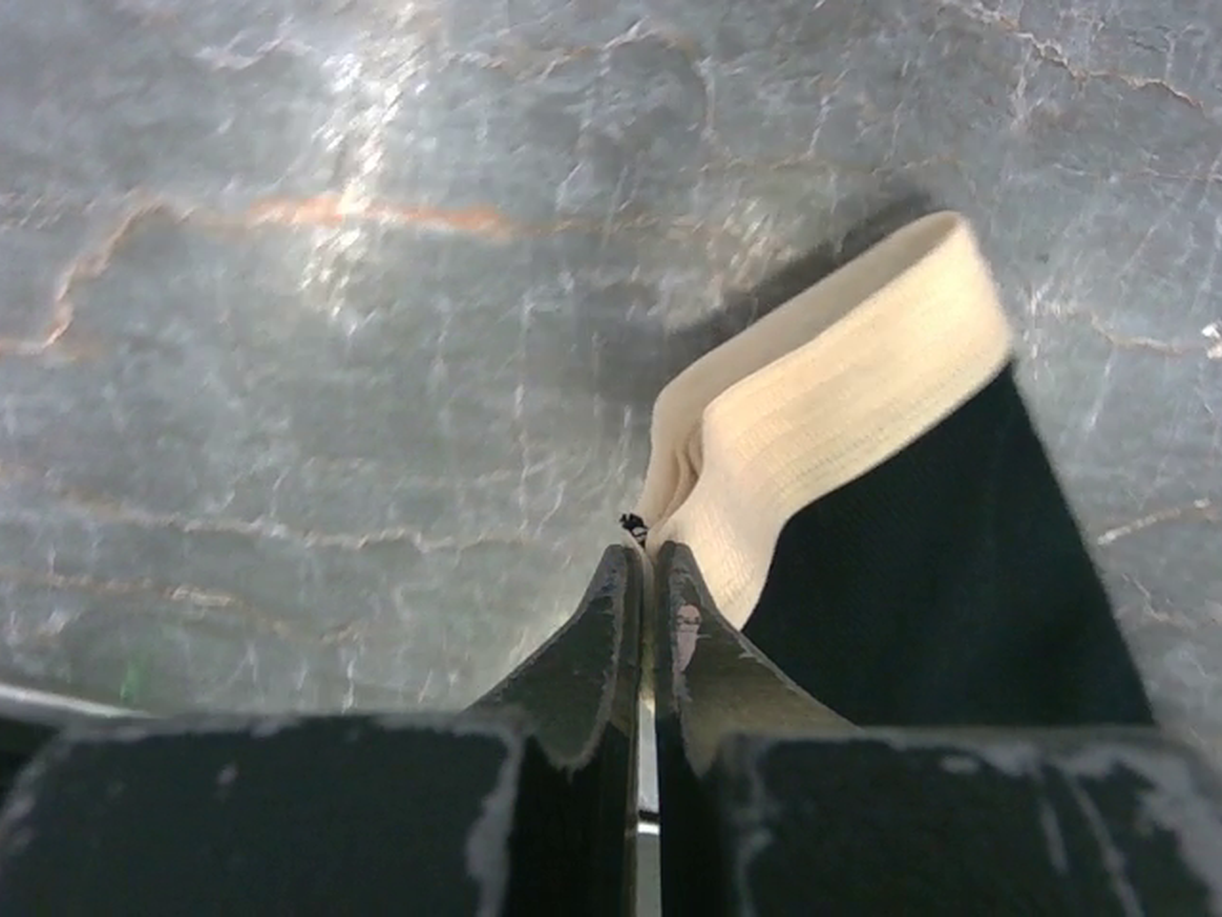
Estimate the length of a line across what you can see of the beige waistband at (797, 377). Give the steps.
Physical size ≈ 4.2 cm
Opposite edges: (750, 329), (880, 461)
Size in the image = √((880 − 750)² + (461 − 329)²) = 185 px
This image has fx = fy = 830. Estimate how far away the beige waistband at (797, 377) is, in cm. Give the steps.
Distance from the camera = focal length × physical size / size in the image = 830 × 4.2 / 185 = 18.8 cm
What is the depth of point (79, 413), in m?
0.19
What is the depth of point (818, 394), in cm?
18.1
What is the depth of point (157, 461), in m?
0.20
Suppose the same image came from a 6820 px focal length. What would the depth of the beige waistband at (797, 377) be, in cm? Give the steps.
Distance from the camera = focal length × physical size / size in the image = 6820 × 4.2 / 185 = 154.8 cm
